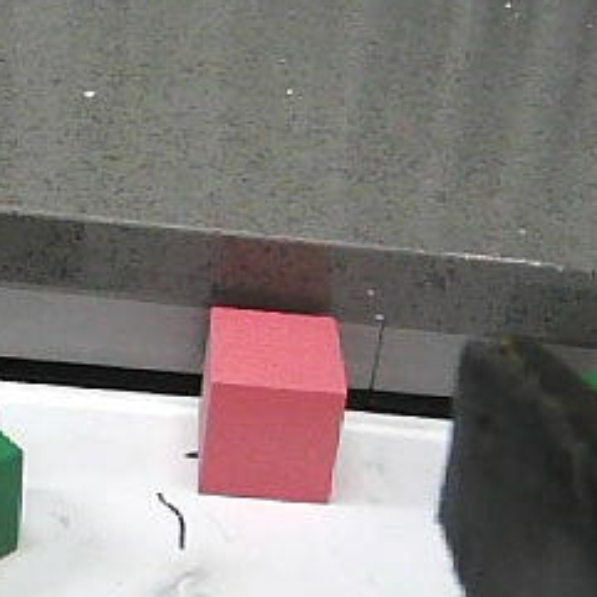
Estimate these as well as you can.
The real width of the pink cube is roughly 62 mm.
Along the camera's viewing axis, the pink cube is 522 mm out.
